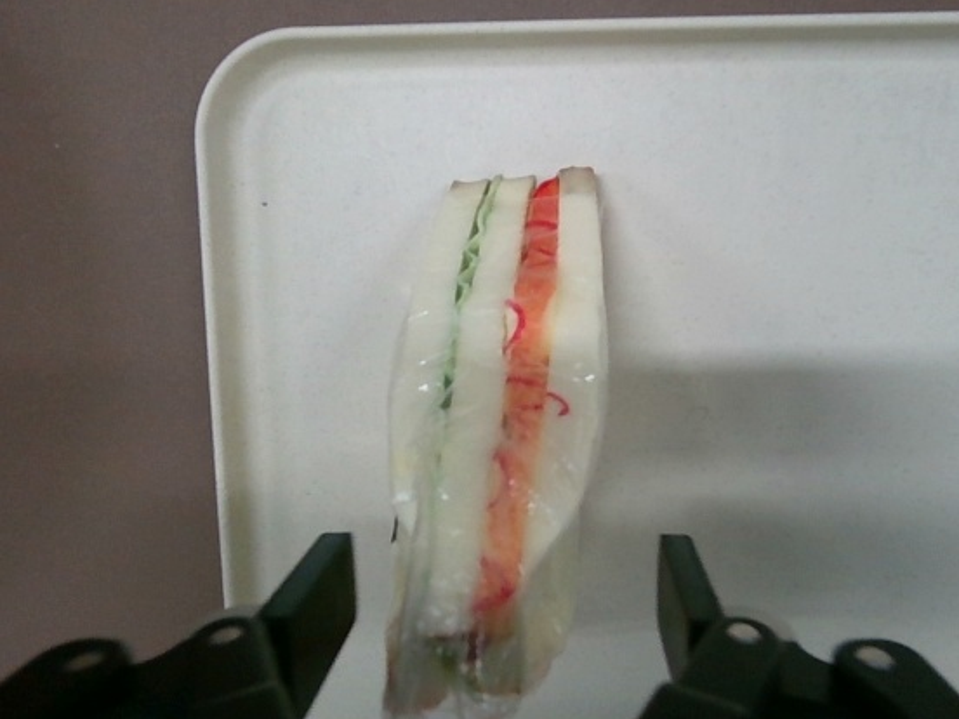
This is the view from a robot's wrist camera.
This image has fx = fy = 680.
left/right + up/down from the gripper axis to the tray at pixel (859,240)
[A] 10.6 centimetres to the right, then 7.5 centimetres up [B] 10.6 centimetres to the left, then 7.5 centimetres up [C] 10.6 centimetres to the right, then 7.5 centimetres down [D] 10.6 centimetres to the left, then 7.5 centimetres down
A
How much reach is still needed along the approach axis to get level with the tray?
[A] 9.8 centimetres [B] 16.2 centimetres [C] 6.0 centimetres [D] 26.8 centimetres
C
